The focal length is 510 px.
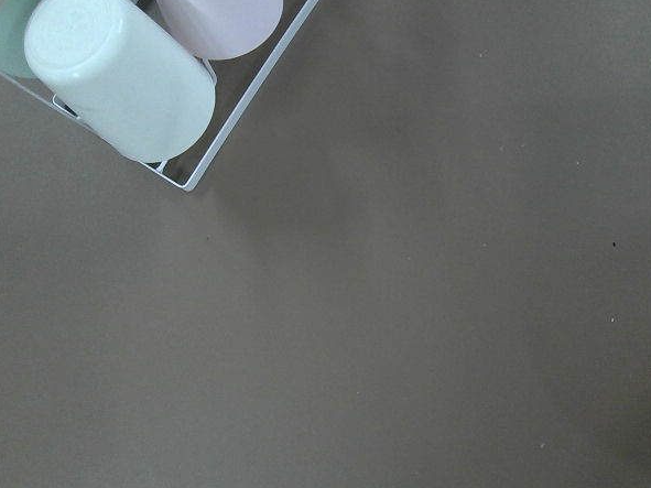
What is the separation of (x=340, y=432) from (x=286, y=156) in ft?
0.68

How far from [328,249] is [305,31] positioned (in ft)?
0.57

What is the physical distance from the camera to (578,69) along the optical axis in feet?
1.25

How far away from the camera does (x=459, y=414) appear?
363 mm

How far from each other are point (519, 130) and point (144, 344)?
323mm

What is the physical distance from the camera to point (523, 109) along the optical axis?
1.248 feet

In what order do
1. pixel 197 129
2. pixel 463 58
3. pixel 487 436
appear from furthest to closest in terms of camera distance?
pixel 463 58 → pixel 487 436 → pixel 197 129

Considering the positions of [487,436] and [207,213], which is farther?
[207,213]

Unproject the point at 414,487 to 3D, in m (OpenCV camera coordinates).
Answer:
(0.063, 0.172, 0.360)

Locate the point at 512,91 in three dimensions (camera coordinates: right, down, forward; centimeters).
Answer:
(14.0, -11.4, 38.2)

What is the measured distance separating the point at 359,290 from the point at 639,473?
22.9cm

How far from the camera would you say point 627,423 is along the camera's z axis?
1.155ft

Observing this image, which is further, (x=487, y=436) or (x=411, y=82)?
(x=411, y=82)

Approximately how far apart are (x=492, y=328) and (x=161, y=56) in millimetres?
278

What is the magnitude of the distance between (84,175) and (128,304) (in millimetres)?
109

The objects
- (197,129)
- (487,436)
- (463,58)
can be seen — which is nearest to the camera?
(197,129)

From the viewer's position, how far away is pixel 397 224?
1.246 feet

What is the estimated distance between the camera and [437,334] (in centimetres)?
36.9

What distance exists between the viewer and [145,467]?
14.89 inches

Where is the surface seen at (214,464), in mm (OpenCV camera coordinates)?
(-81, 161, 374)

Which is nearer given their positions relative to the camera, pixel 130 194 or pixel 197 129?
pixel 197 129

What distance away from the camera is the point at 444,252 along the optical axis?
1.230 feet

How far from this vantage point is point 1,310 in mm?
400
